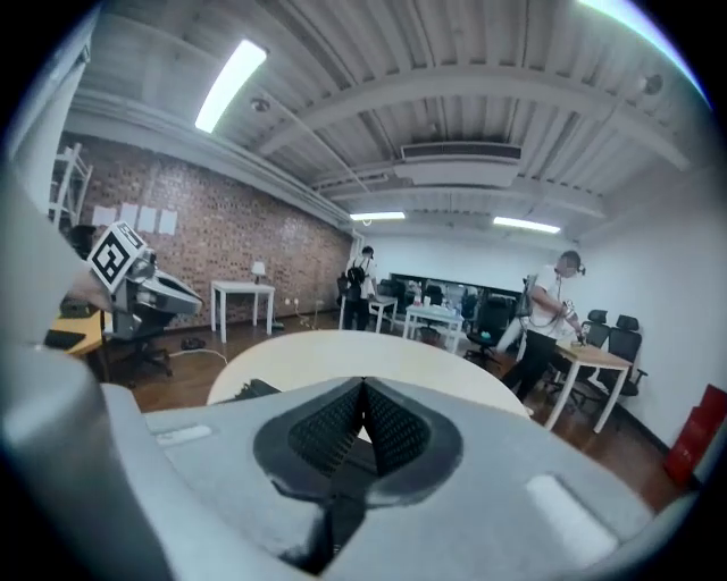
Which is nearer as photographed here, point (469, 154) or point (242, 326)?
point (469, 154)

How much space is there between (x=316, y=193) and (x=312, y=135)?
146.1 centimetres

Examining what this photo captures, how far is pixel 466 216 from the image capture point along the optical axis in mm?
3453

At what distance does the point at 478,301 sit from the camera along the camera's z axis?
3794 millimetres

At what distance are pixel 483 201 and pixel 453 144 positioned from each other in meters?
1.917

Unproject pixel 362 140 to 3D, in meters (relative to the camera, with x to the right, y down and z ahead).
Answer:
(-0.064, -2.048, 1.877)

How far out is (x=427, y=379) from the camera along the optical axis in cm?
60.5

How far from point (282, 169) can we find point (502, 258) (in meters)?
4.994

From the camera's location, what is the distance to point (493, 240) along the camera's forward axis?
3291 mm

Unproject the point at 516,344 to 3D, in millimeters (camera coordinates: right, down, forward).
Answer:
(3169, 1142, 2889)

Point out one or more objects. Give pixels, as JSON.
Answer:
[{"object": "bag", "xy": [256, 390]}]

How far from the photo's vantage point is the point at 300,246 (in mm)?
3469

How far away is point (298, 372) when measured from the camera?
521mm

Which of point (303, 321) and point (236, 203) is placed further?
point (303, 321)

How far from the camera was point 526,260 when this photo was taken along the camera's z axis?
10.081 feet

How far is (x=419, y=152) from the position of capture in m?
1.663

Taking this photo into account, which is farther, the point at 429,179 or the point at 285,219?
the point at 285,219

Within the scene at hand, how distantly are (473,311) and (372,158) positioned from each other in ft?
13.095
